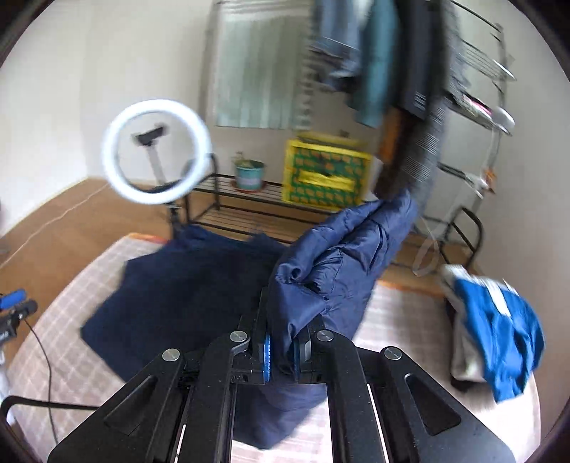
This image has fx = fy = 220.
I need to know which of the spot at x=426, y=254 and the spot at x=384, y=125 is farther from the camera.
the spot at x=426, y=254
Where along the depth axis is the spot at x=305, y=81, counting from the camera?
~700 mm
How far is it from the spot at x=244, y=72 over to the spot at x=170, y=79?
~878 mm
Along the viewing direction, how far away is the spot at x=225, y=183?
~1158 mm
Report the depth value at the spot at x=140, y=358.
~219 mm
Figure out the depth difference between the spot at x=170, y=79 and the closer spot at x=244, y=72
~404 mm
Estimate the true distance between the spot at x=225, y=183 and the spot at x=305, y=81.
~685 mm
Estimate how far the spot at x=384, y=125 lies from the spot at x=140, y=358 in the physical scene.
~983 mm
